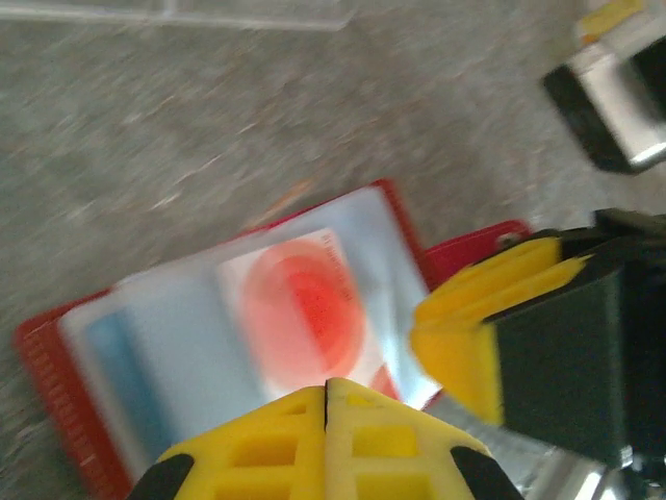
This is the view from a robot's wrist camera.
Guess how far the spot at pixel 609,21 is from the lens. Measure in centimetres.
42 cm
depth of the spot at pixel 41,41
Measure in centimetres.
13 cm
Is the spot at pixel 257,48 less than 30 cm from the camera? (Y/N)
Y
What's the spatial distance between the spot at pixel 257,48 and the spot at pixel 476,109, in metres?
0.17 m
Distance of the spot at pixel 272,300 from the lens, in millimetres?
138 mm
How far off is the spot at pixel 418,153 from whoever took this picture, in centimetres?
23 cm
